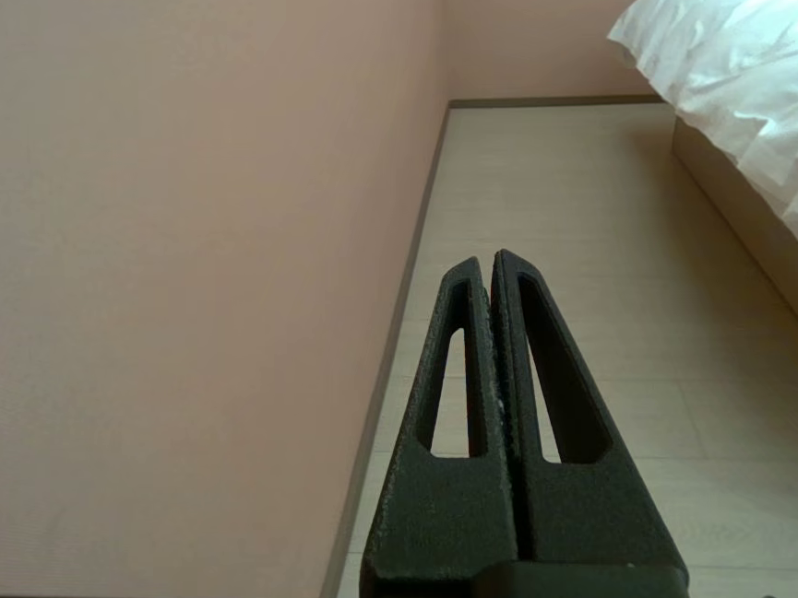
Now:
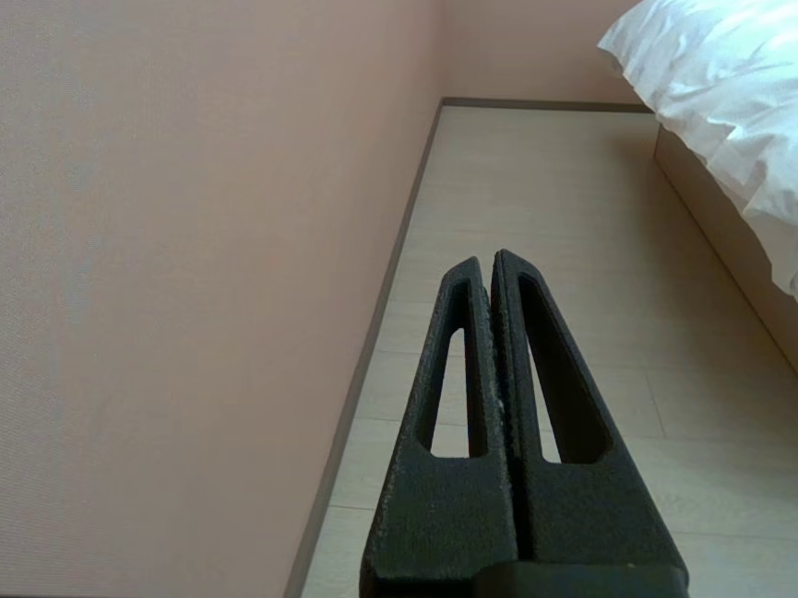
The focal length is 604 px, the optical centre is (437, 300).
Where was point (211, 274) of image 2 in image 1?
[191, 334]
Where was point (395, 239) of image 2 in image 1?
[407, 253]
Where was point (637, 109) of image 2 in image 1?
[653, 100]
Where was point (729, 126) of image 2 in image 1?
[760, 120]
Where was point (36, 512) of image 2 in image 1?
out of view
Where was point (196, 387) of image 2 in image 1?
[180, 464]
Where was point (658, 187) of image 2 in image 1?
[679, 181]
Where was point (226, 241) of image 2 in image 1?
[208, 294]
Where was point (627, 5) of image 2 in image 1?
out of view
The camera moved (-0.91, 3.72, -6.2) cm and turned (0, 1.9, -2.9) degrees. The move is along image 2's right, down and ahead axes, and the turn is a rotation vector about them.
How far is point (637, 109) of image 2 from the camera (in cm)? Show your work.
Match in image 1: (653, 100)
Lens distortion: small
Without the rotation = (653, 100) rotated by (0, -1.9, 2.9) degrees = (640, 113)
Disparity in y = 113 − 109 = 4 px, too small to triangulate
Estimated depth ≈ 284.4 cm
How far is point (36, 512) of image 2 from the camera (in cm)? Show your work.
Match in image 1: out of view, so can't triangulate
Estimated depth ≈ 30.4 cm
